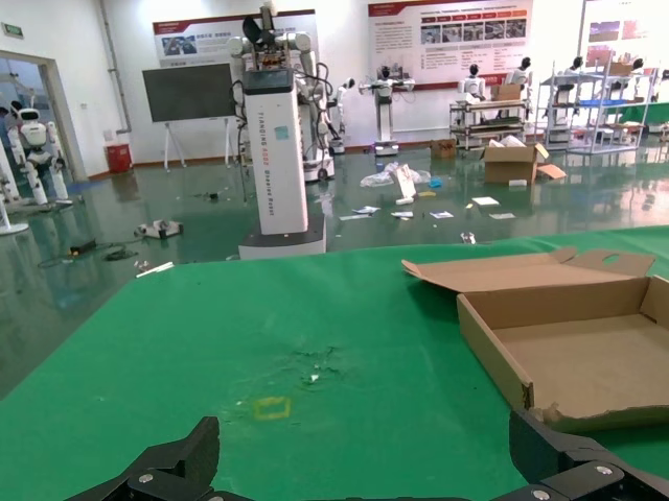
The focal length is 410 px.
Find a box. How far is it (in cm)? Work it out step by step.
Position in the image: (509, 91)
Endpoints: (491, 93), (520, 91)
Apparent span = √((520 - 491)² + (93 - 91)²) = 29 px
Actual span ≈ 36.9 cm
Distance = focal length × actual span / apparent span = 410 × 36.9 / 29 = 521.7 cm
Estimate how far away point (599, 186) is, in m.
3.893
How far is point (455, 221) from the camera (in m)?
3.303
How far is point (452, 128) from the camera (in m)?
5.845
